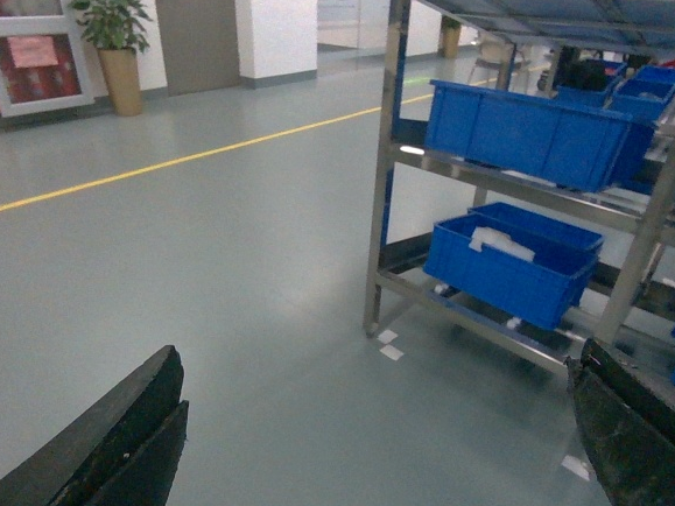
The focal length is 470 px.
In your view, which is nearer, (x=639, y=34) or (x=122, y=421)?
(x=122, y=421)

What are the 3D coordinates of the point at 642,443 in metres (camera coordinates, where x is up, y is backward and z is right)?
(-0.032, -0.078, 0.051)

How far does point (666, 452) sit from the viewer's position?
0.073m

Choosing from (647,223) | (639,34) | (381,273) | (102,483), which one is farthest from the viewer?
(381,273)

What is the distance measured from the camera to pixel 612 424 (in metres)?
0.086

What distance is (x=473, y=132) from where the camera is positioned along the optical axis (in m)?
1.147

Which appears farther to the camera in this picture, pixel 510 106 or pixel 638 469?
pixel 510 106

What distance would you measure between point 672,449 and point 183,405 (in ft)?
0.298

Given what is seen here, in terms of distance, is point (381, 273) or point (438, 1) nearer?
point (438, 1)

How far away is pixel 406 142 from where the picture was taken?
1.296m

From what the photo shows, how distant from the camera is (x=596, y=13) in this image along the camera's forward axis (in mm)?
996

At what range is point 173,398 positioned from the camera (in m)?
0.094

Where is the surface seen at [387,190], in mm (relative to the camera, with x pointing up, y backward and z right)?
(175, -1321, 140)

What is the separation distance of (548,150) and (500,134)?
0.388ft

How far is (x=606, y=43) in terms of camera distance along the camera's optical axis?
1288 mm

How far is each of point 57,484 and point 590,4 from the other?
1.149m

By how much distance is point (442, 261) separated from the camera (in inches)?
55.82

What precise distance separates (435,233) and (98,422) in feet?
4.502

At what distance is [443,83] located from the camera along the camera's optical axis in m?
1.161

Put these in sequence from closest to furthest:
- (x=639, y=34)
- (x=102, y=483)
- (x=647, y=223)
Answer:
(x=102, y=483), (x=647, y=223), (x=639, y=34)

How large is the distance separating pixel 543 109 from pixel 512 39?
66.3 centimetres

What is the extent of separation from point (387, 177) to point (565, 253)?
62.1 centimetres

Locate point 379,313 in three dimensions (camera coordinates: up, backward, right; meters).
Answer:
(-0.221, -1.732, 0.153)
